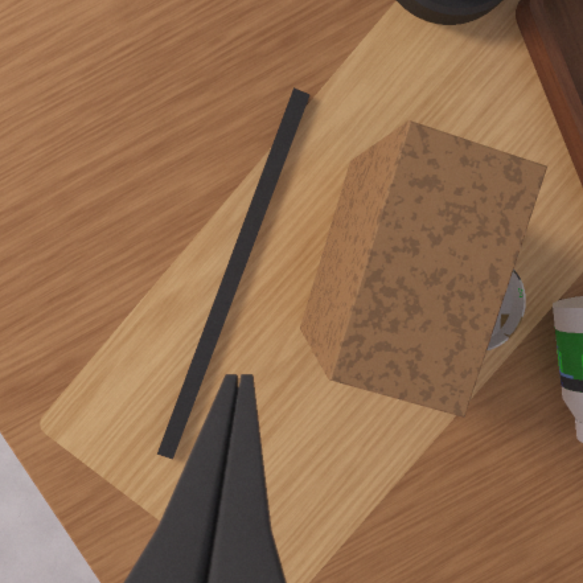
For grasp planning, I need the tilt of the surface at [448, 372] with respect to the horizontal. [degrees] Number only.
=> 0
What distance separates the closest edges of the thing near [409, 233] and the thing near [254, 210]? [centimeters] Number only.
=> 3.7
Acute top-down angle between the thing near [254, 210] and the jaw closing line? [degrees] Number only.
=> 70
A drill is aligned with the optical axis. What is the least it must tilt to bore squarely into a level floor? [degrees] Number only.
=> 7
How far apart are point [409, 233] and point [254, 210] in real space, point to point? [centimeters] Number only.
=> 14.8
